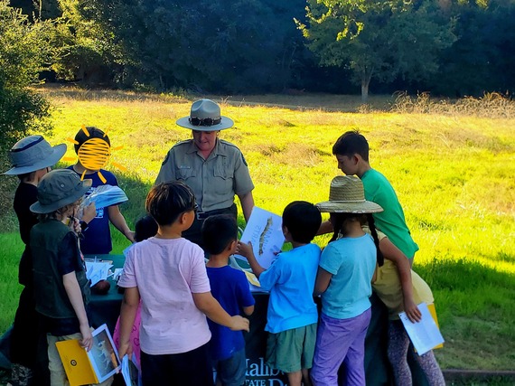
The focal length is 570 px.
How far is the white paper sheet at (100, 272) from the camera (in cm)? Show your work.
Edges: (91, 259), (91, 287)
Real span ≈ 17.6 cm
Span in pixels = 287 − 259 = 28 px
Depth = focal length × real span ÷ span in pixels = 570 × 17.6 ÷ 28 = 358.3 cm
